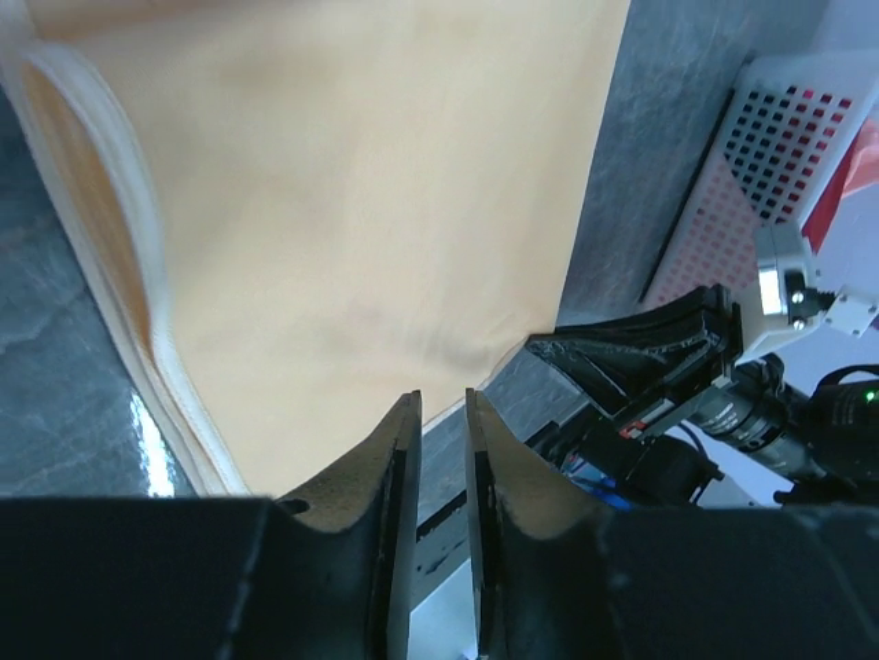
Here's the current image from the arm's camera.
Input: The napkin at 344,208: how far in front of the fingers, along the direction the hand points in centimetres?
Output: 8.2 cm
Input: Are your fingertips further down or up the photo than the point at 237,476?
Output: up
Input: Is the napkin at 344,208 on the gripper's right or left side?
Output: left
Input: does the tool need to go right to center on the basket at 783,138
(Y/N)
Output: Y
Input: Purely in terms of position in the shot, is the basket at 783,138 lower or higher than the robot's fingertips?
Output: higher
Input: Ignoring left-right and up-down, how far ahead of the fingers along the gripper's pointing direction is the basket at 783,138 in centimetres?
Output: 32.0 cm
